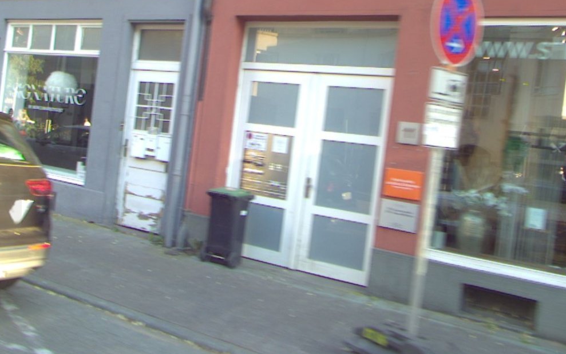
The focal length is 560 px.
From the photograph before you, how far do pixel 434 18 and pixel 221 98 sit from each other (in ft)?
13.3

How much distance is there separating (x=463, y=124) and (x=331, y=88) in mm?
2973

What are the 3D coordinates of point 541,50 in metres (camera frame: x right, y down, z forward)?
(2.96, -1.41, 6.73)

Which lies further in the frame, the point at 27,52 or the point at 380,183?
the point at 27,52

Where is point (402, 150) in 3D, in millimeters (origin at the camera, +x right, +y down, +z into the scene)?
(1316, -286, 6388)

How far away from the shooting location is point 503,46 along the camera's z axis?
7178mm

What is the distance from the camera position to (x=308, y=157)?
23.8ft

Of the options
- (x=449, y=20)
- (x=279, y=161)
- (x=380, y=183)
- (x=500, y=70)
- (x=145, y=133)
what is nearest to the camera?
(x=449, y=20)

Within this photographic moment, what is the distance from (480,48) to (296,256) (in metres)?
3.72

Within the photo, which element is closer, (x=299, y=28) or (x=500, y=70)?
(x=299, y=28)

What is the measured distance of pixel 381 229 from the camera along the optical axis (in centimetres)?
648

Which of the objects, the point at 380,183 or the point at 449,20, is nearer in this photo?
the point at 449,20

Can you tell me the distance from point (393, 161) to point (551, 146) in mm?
1572

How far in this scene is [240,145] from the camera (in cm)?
769

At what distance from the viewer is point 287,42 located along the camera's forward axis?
736cm

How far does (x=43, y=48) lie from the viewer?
9270 mm

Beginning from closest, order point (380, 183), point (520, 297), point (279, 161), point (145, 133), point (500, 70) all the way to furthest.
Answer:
point (520, 297) → point (380, 183) → point (279, 161) → point (145, 133) → point (500, 70)

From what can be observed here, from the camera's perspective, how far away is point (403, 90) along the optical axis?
6.40 metres

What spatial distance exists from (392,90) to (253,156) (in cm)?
201

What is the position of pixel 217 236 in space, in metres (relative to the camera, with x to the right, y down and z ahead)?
(-0.83, 0.72, 7.03)

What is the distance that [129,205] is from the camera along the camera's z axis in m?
8.38

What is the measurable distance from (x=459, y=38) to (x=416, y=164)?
7.46 ft

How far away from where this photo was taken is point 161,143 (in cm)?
800
